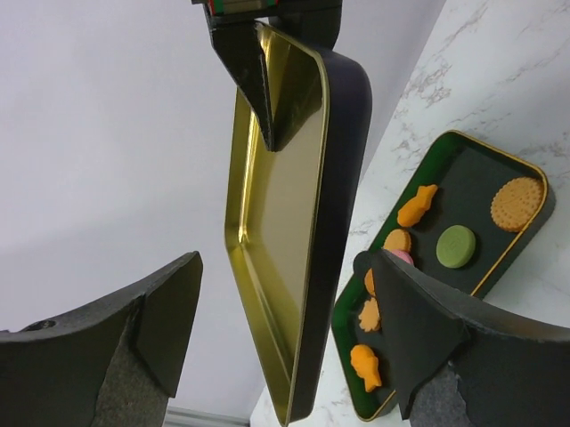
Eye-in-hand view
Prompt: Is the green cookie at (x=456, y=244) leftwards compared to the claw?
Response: No

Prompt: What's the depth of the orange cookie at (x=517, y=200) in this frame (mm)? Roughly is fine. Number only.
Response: 294

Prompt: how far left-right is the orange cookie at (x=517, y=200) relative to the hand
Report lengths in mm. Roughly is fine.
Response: right 196

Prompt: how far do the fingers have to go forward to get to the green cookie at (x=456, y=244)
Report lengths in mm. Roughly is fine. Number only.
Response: 118

